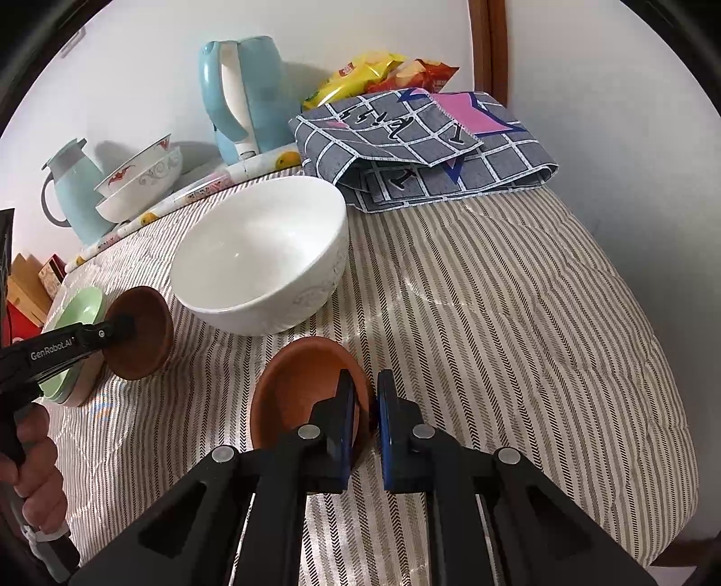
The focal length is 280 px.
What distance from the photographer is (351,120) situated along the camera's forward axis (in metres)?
0.264

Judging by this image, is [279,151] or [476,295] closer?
[476,295]

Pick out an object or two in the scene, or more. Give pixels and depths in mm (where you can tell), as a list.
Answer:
- folded grey checked cloth (428, 144): 248 mm
- white bowl (257, 257): 200 mm
- green plates (80, 311)

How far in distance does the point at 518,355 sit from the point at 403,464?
0.114 m

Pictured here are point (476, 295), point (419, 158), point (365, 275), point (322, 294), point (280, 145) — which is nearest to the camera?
point (322, 294)

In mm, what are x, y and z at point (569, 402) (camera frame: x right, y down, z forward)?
(119, 56, 123)

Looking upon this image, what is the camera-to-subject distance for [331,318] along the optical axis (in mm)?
180

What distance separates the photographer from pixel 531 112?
13.18 inches

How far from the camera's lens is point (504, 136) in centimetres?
23.7

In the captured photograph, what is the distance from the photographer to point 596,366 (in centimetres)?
13.1

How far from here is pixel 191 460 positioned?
0.130 m

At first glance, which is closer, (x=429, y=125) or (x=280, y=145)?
(x=429, y=125)

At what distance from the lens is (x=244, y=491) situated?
60 millimetres

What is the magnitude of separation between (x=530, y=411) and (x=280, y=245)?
20.2 centimetres

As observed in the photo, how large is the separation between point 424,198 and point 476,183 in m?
0.060

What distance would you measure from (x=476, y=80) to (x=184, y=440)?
68.9cm

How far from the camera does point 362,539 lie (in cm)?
10.1

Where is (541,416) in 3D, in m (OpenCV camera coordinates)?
(0.097, 0.061, 0.123)
